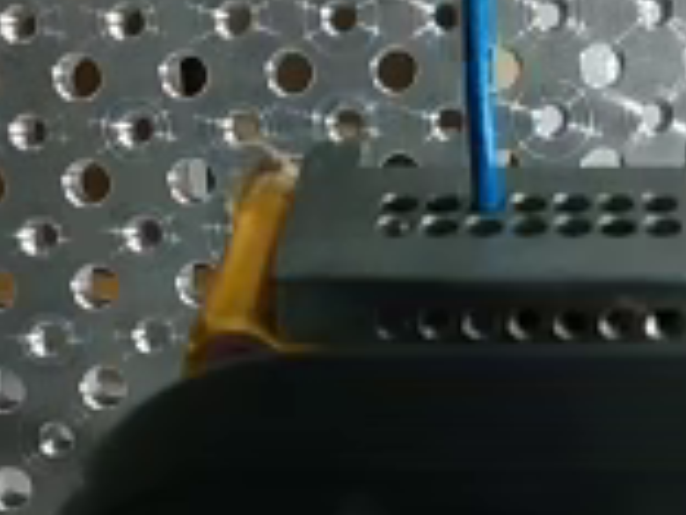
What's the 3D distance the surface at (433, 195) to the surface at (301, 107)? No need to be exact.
131 millimetres
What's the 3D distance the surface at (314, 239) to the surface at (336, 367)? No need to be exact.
32 millimetres
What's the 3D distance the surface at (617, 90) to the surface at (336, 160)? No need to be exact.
128 millimetres
